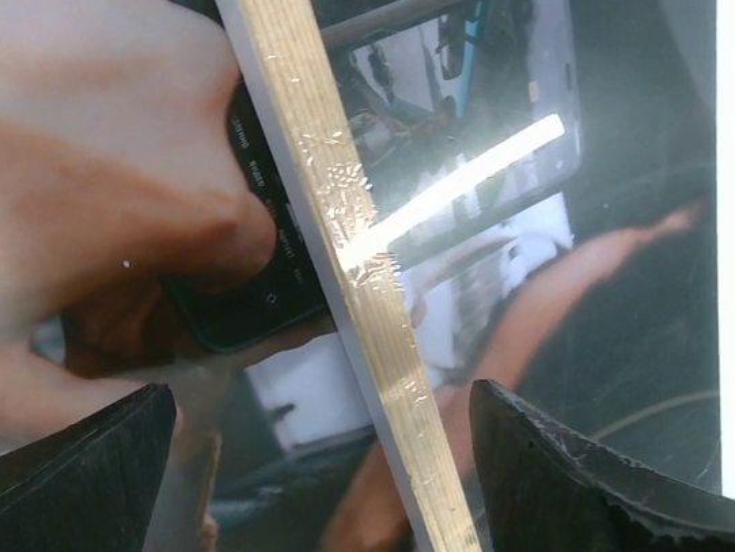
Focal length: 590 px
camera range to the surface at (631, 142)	198 millimeters
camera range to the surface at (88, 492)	97 millimeters
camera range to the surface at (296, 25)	141 millimeters
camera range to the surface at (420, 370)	182 millimeters
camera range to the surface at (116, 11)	133 millimeters
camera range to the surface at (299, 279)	168 millimeters
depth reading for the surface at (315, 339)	175 millimeters
